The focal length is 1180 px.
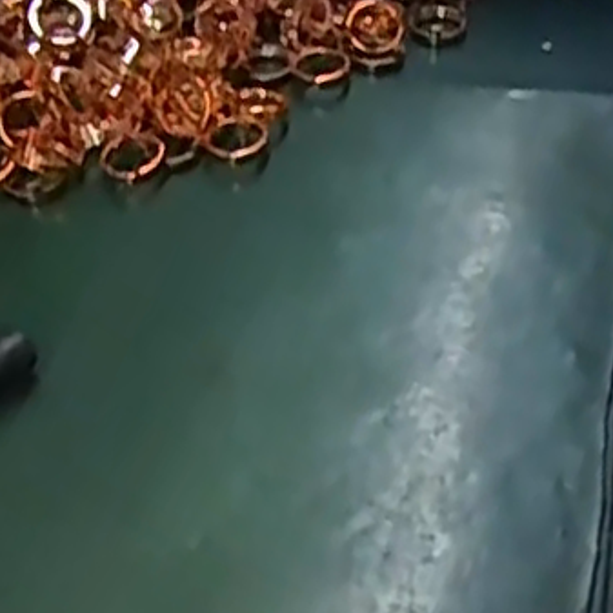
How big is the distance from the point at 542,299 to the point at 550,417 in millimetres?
56

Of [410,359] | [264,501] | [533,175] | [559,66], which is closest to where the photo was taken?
[264,501]

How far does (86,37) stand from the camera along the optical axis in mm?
538

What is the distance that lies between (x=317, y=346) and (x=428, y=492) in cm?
7.5

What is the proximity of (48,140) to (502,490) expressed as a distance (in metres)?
0.244

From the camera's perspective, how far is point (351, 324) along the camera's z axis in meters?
0.435

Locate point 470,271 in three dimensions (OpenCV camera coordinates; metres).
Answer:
(0.062, -0.013, 0.447)

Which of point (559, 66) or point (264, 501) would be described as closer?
point (264, 501)

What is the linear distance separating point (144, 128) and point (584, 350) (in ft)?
0.678

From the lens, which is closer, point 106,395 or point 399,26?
point 106,395

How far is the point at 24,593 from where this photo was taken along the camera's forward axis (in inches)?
14.12

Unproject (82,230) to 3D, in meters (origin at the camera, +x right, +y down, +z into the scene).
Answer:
(-0.091, -0.031, 0.484)

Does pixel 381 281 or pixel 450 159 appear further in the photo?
pixel 450 159

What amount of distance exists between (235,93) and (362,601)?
243 mm

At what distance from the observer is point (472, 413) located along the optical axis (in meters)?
0.403

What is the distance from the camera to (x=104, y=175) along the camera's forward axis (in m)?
0.493

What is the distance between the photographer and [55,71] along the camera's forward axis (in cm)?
51.0

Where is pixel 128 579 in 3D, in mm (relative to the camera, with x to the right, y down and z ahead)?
(-53, 81, 360)

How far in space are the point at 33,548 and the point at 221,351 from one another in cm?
9.9

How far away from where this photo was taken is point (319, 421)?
403 mm

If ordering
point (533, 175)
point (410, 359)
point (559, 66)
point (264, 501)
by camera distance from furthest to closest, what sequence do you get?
1. point (559, 66)
2. point (533, 175)
3. point (410, 359)
4. point (264, 501)

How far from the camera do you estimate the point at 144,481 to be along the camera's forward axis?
0.386 metres

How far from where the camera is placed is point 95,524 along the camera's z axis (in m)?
0.374
